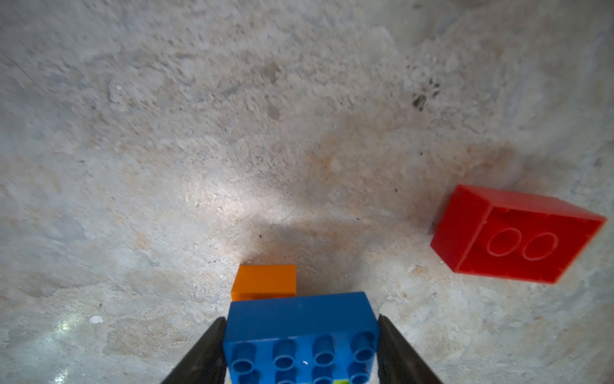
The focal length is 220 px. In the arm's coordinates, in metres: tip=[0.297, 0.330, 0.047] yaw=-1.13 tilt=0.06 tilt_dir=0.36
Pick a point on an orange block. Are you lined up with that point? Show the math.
Orange block: pixel (261, 282)
Where the gripper would land: (299, 326)
Gap right in the picture ~ -0.019 m
Gap up in the picture ~ 0.007 m
Picture right, in the arm's axes = (cos(yaw), sin(yaw)) = (cos(-1.13), sin(-1.13)) = (0.427, -0.904)
Picture up, in the arm's axes = (-sin(yaw), cos(yaw)) = (0.904, 0.427)
Move = gap right * picture right + gap up * picture up = -0.019 * (0.427, -0.904) + 0.007 * (0.904, 0.427) = (-0.002, 0.020) m
New position = tip + move = (0.297, 0.330) + (-0.002, 0.020) = (0.295, 0.350) m
Distance to move = sqrt((-0.002)**2 + 0.020**2) = 0.02010 m
Lined up (within 0.02 m)? 0.02010 >= 0.02, so no
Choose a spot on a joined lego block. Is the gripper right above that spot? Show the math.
Joined lego block: pixel (293, 340)
Where the gripper would land: (299, 326)
Gap right in the picture ~ -0.002 m
Gap up in the picture ~ 0.009 m (measured parallel to the ground, though from here the point appears below the landing spot)
Picture right, in the arm's axes = (cos(yaw), sin(yaw)) = (cos(-1.13), sin(-1.13)) = (0.427, -0.904)
Picture up, in the arm's axes = (-sin(yaw), cos(yaw)) = (0.904, 0.427)
Move = gap right * picture right + gap up * picture up = -0.002 * (0.427, -0.904) + 0.009 * (0.904, 0.427) = (0.007, 0.006) m
New position = tip + move = (0.297, 0.330) + (0.007, 0.006) = (0.304, 0.336) m
Distance to move = sqrt(0.007**2 + 0.006**2) = 0.009 m
Lined up (within 0.02 m)? 0.009 < 0.02, so yes
